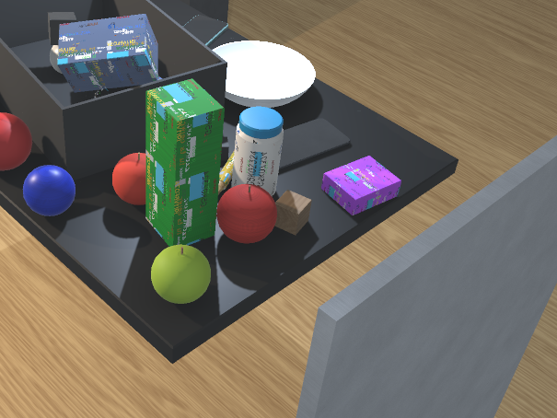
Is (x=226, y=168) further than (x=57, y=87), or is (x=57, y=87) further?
(x=57, y=87)

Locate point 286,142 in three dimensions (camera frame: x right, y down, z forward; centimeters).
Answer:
(1.2, -10.1, 123.1)

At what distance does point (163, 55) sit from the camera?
1.313 meters

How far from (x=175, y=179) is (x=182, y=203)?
4.5 cm

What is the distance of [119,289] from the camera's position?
0.972 metres

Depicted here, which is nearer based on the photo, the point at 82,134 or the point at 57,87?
the point at 82,134

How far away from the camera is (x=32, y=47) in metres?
1.376

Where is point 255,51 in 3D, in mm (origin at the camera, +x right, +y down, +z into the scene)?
(-40, -271, 1388)

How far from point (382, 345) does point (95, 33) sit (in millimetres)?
616

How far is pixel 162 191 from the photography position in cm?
100.0

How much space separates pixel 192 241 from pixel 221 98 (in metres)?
0.266

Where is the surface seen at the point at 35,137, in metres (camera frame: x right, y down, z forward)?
(-0.353, -0.104, 1.165)

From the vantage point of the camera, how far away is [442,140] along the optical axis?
284.2 cm

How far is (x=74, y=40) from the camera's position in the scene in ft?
3.664

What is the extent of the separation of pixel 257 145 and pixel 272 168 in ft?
0.153

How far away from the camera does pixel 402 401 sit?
0.944 m

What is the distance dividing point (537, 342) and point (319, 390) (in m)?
1.584

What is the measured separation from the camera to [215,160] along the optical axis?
3.218 feet

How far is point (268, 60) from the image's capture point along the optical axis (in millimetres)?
1388

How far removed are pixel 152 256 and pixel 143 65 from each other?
0.913ft
